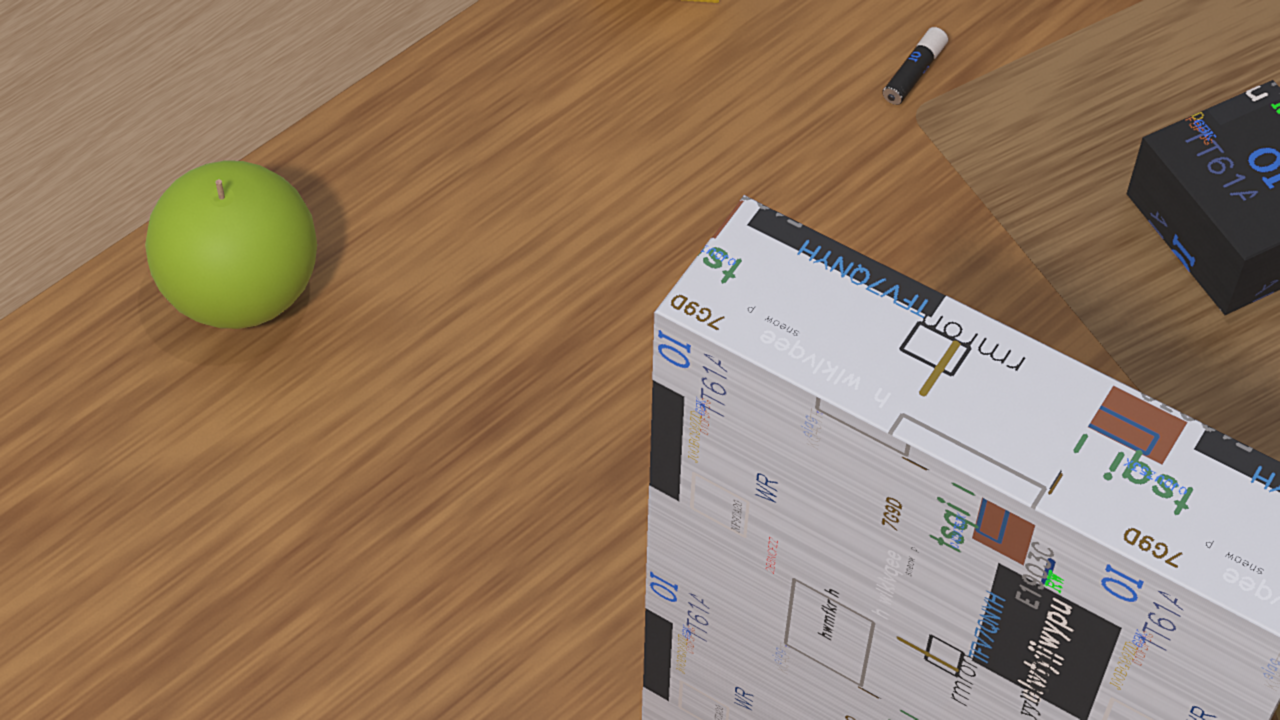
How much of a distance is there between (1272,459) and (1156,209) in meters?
0.40

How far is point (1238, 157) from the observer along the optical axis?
3.497ft

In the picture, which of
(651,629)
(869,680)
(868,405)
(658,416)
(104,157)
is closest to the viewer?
(868,405)

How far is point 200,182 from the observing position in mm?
1024

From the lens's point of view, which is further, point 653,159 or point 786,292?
point 653,159

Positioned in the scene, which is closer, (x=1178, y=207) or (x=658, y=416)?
(x=658, y=416)

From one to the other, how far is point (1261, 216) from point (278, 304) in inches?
16.38

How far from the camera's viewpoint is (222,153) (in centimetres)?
194.0

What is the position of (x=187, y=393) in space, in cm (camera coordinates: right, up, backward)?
(-19.1, -1.4, -104.2)

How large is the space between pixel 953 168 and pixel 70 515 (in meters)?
0.42

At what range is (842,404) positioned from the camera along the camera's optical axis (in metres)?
0.71

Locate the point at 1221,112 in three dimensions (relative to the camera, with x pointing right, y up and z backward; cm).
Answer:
(25.4, 10.8, -108.0)

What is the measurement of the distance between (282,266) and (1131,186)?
0.38 meters

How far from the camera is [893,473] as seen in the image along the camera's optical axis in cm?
71.9

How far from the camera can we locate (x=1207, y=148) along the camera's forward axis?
106.9cm

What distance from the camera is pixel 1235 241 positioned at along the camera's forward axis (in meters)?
1.04

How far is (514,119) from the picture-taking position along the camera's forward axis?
3.698ft
